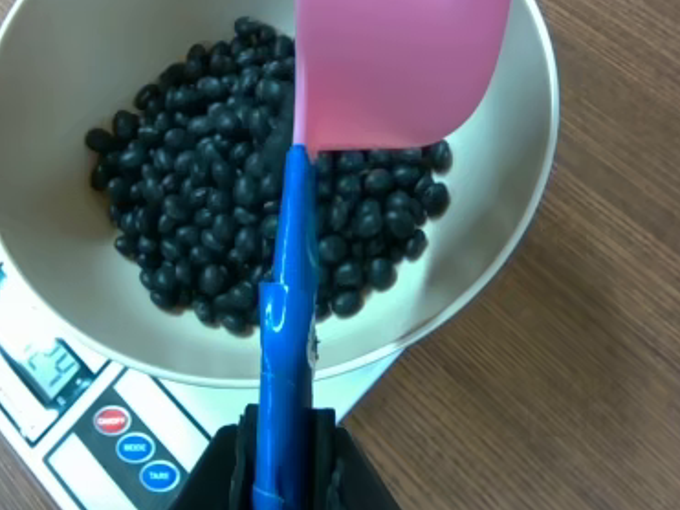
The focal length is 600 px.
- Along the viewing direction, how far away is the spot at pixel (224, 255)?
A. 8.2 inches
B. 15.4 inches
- A
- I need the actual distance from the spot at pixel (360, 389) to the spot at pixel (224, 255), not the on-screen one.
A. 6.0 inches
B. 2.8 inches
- B
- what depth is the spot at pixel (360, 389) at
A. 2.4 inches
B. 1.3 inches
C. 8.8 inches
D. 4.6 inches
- C
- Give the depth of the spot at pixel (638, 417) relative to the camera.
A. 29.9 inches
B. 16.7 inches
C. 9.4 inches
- C
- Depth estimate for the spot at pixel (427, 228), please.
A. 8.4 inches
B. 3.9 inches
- A
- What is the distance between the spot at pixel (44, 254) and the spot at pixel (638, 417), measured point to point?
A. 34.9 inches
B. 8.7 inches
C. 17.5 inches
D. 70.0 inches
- B
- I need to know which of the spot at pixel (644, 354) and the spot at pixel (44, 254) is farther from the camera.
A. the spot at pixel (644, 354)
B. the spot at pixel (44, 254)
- A
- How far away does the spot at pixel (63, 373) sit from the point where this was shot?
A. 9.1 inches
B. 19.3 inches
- A
